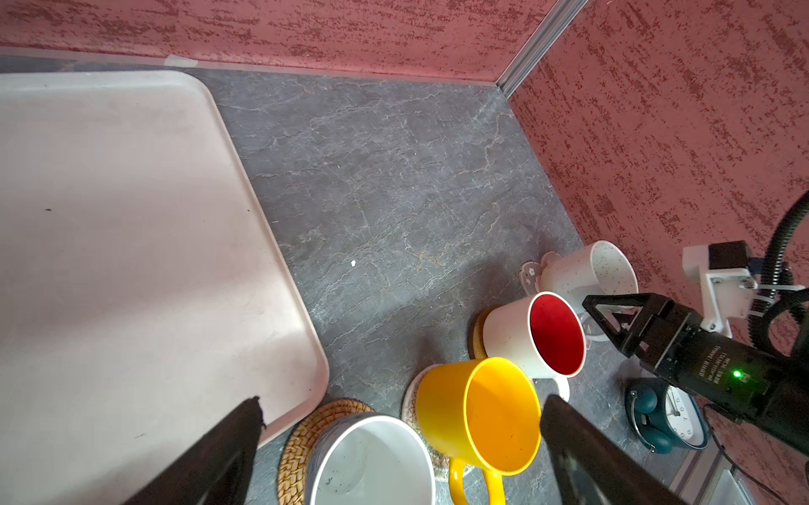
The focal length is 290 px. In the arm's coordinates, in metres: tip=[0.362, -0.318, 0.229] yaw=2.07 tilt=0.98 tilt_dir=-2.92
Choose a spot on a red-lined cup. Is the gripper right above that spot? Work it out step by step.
Red-lined cup: pixel (529, 341)
Where the gripper would land: (313, 405)
Offset right in the picture ≈ 0.197 m
Offset up in the picture ≈ 0.053 m
Picture right, in the arm's axes = (cos(yaw), sin(yaw)) = (cos(2.07), sin(2.07)) = (-0.479, 0.878)
Picture up, in the arm's axes = (-sin(yaw), cos(yaw)) = (-0.878, -0.479)
Move = offset right · picture right + offset up · picture up = 0.197 · (-0.479, 0.878) + 0.053 · (-0.878, -0.479) = (-0.141, 0.148) m
Goal = tip + move = (0.362, -0.318) + (-0.141, 0.148) = (0.221, -0.170) m
Distance to move = √((-0.141)² + 0.148²) = 0.204 m
Lined up (within 0.02 m)? 0.204 ≥ 0.02, so no
